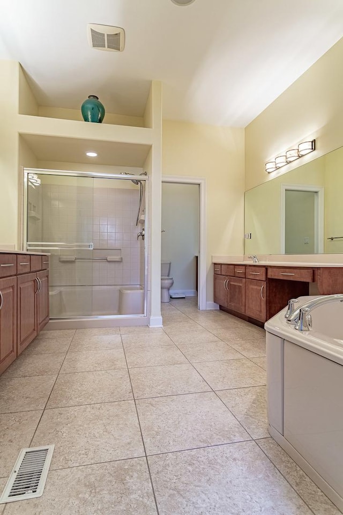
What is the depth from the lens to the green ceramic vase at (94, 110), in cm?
304.5
